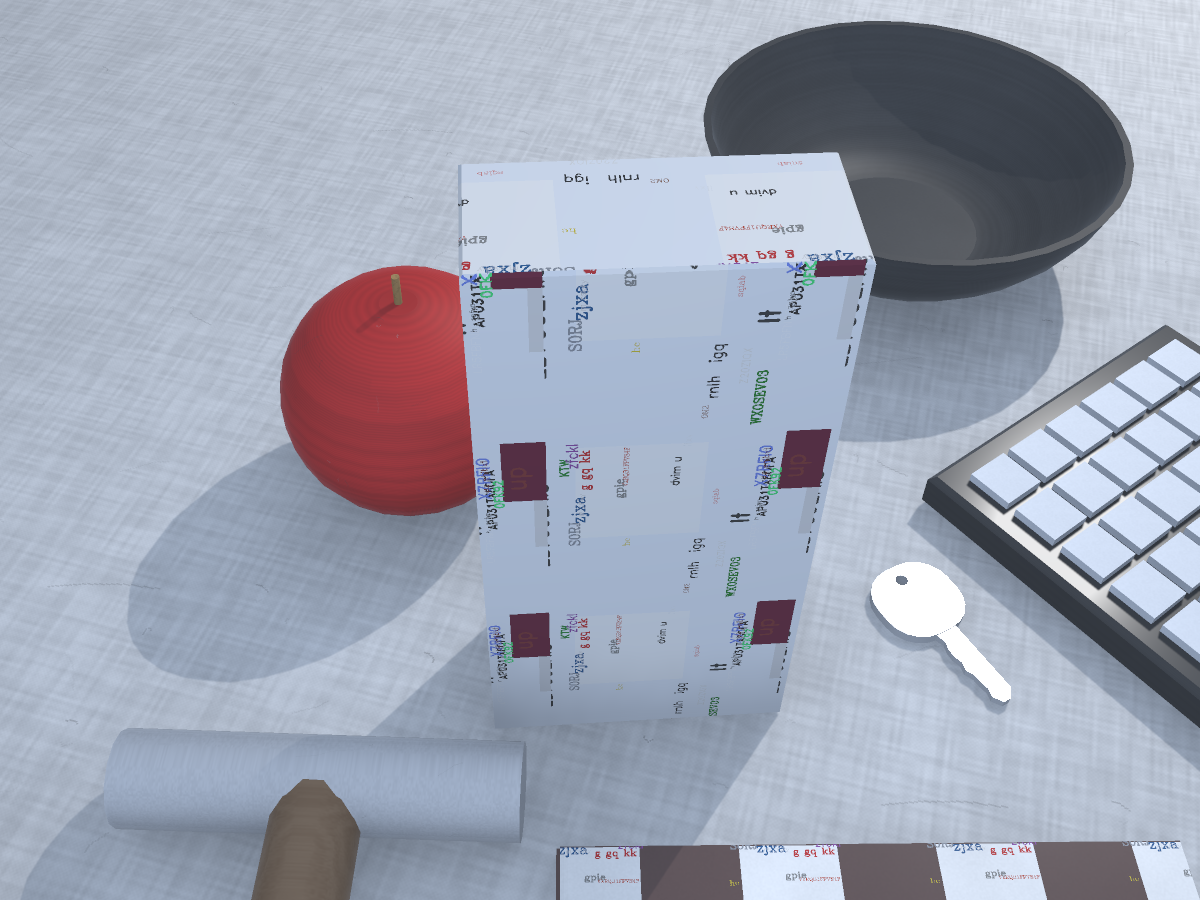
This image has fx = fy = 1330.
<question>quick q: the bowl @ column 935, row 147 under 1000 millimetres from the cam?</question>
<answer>Yep</answer>
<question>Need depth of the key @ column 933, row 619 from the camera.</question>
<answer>Approximately 416 millimetres</answer>
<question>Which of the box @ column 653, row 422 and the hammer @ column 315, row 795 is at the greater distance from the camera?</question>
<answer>The hammer</answer>
